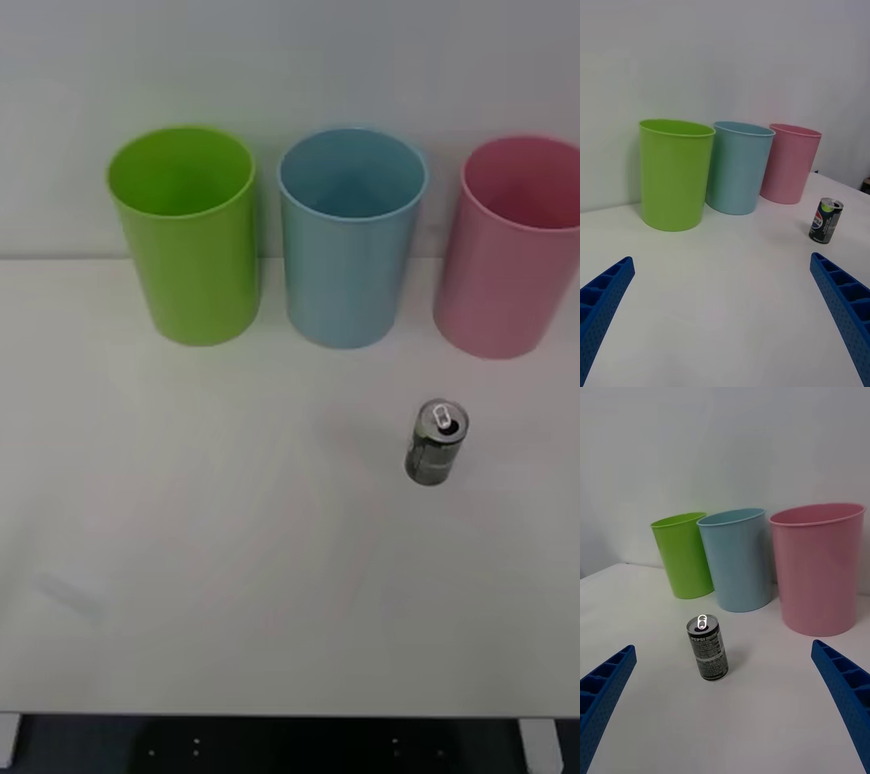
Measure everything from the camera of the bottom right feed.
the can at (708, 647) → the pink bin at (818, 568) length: 22.4 cm
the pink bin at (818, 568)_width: 14.3 cm
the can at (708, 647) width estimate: 5.0 cm
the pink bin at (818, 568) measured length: 26.8 cm
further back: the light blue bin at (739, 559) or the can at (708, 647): the light blue bin
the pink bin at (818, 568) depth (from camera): 39.6 cm
